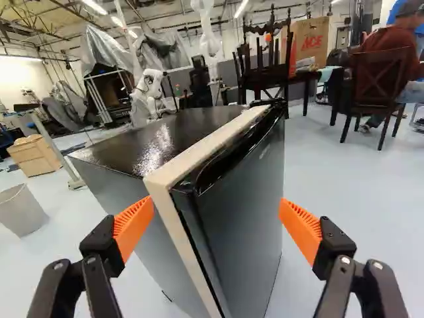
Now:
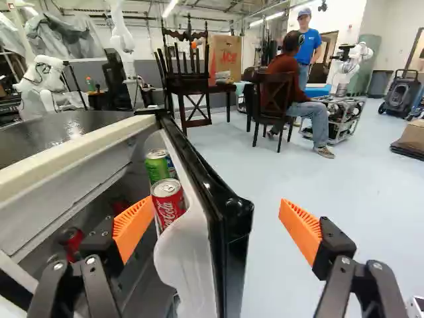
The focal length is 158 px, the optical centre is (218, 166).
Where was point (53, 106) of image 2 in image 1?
[155, 110]
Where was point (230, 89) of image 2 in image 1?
[312, 78]
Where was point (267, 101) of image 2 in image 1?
[367, 86]
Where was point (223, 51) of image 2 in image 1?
[306, 36]
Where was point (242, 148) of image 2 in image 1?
[325, 145]
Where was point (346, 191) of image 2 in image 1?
out of view
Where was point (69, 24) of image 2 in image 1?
[163, 40]
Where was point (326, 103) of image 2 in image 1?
out of view
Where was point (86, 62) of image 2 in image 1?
[177, 71]
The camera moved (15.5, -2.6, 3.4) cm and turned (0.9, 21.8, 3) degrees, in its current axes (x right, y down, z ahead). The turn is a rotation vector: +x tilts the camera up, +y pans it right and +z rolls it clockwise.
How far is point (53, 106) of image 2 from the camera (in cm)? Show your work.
In image 1: (155, 110)
Lens distortion: too large to triangulate
Depth by eye ~ 181.2 cm
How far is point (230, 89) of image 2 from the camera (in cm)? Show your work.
In image 1: (312, 78)
Lens distortion: small
Without the rotation = (312, 78) rotated by (-0.9, -21.8, -3) degrees = (239, 89)
Shift in x = 239 - 230 = 9 px, too small to triangulate
Depth by eye ~ 228.8 cm
